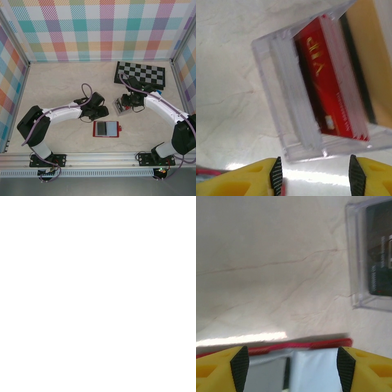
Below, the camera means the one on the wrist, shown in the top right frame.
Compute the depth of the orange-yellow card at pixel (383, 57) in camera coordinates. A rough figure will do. Roughly 119 mm.
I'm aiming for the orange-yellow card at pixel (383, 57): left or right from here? right
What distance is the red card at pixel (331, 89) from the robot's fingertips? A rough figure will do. Estimated at 62 mm.
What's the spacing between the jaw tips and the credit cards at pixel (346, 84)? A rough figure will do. The gap is 64 mm.
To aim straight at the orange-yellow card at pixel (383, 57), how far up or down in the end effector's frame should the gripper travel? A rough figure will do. Offset is 36 mm up.
